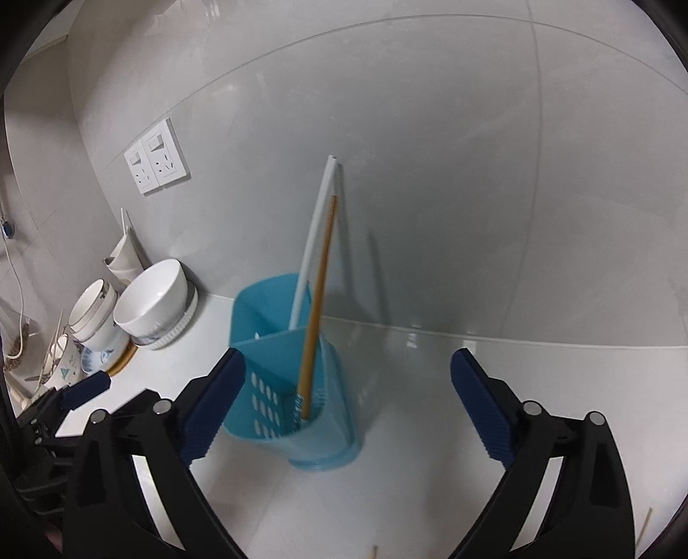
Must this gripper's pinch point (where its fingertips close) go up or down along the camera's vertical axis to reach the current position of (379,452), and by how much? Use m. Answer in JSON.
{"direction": "down", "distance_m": 0.140}

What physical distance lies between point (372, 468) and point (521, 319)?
232 mm

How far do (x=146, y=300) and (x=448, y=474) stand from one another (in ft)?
2.017

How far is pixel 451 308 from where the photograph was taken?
28.8 centimetres

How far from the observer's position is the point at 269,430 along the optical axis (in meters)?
0.210

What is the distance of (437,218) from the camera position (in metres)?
0.222

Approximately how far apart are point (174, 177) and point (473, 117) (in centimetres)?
36.5

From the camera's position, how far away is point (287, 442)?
0.461 feet

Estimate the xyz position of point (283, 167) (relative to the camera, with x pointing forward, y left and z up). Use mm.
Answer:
(239, 67, 111)

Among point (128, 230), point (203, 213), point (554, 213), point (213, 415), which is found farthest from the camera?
point (128, 230)

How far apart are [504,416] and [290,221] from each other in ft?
0.888

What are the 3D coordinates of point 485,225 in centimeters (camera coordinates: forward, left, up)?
(20.8, -11.8, 4.8)

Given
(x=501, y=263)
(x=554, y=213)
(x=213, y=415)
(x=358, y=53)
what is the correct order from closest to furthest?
(x=213, y=415) → (x=358, y=53) → (x=554, y=213) → (x=501, y=263)

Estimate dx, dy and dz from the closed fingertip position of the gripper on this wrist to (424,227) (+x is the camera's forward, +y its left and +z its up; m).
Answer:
(0.104, -0.066, 0.084)

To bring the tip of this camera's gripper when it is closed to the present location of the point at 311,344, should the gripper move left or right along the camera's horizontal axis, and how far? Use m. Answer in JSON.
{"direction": "left", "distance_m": 0.031}

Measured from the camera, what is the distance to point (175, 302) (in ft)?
1.280

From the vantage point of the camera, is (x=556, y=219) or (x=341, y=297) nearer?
(x=556, y=219)

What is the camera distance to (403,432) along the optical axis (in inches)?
9.50

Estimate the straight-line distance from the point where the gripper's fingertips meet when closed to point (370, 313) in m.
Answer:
0.216

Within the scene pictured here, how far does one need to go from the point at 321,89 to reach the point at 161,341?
456 mm

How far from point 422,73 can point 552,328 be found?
0.303 metres

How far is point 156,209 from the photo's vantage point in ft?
1.195

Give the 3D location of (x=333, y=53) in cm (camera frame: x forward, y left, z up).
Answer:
(14.9, 1.4, 17.5)

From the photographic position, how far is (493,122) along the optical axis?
148 millimetres

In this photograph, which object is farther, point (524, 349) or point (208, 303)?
point (208, 303)

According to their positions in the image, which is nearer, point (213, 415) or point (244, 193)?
point (213, 415)

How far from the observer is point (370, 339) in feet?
1.125
